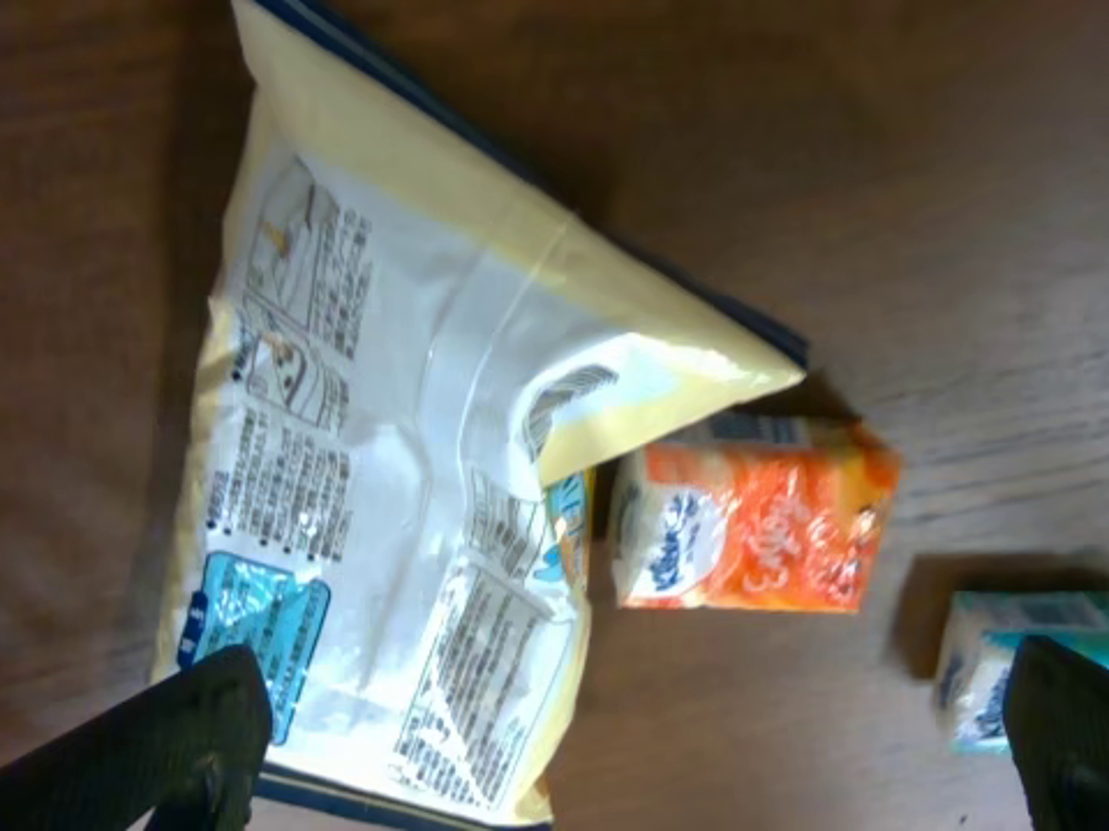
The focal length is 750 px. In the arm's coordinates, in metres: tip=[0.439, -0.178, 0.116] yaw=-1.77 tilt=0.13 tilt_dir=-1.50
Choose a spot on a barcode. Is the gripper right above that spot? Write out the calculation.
Barcode: pixel (585, 379)
Spot straight below the gripper: (595, 424)
Offset right in the image: about -0.003 m
Offset up in the image: about 0.014 m
Image right, in the arm's axes = (cos(yaw), sin(yaw)) = (cos(-1.77), sin(-1.77)) = (-0.198, -0.980)
Image up, in the arm's axes = (-sin(yaw), cos(yaw)) = (0.980, -0.198)
Move = offset right * image right + offset up * image up = -0.003 * (-0.198, -0.980) + 0.014 * (0.980, -0.198) = (0.014, 0.000) m
Goal = tip + move = (0.439, -0.178) + (0.014, 0.000) = (0.453, -0.178) m
Length of the move = sqrt(0.014^2 + 0.000^2) = 0.014 m
Lined up (within 0.02 m)? 0.014 < 0.02, so yes
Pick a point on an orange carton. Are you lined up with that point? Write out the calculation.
Orange carton: pixel (756, 495)
Spot straight below the gripper: (595, 424)
Offset right in the image: about 0.043 m
Offset up in the image: about -0.031 m
Image right, in the arm's axes = (cos(yaw), sin(yaw)) = (cos(-1.77), sin(-1.77)) = (-0.198, -0.980)
Image up, in the arm's axes = (-sin(yaw), cos(yaw)) = (0.980, -0.198)
Move = offset right * image right + offset up * image up = 0.043 * (-0.198, -0.980) + (-0.031) * (0.980, -0.198) = (-0.039, -0.036) m
Goal = tip + move = (0.439, -0.178) + (-0.039, -0.036) = (0.400, -0.214) m
Length of the move = sqrt((-0.039)^2 + (-0.036)^2) = 0.053 m
Lined up (within 0.02 m)? 0.053 >= 0.02, so no
